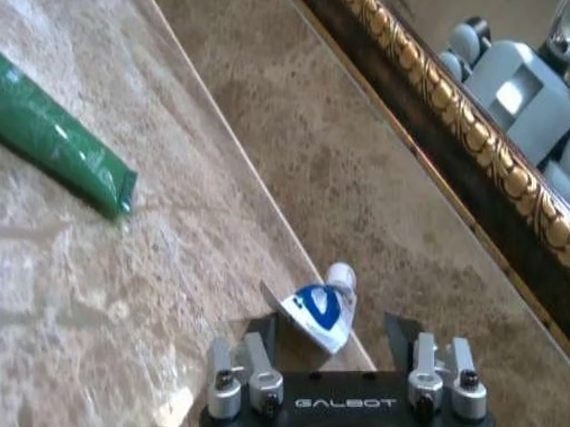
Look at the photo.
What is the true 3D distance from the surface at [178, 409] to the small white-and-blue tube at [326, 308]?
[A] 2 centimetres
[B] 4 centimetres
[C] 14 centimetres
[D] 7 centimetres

[C]

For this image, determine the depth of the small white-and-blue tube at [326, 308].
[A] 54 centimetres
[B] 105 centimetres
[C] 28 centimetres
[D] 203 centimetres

[C]

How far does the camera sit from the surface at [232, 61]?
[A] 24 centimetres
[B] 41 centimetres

[B]

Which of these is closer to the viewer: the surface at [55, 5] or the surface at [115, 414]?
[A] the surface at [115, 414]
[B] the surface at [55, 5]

[A]

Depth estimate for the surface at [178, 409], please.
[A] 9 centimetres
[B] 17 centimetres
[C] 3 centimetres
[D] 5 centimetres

[B]

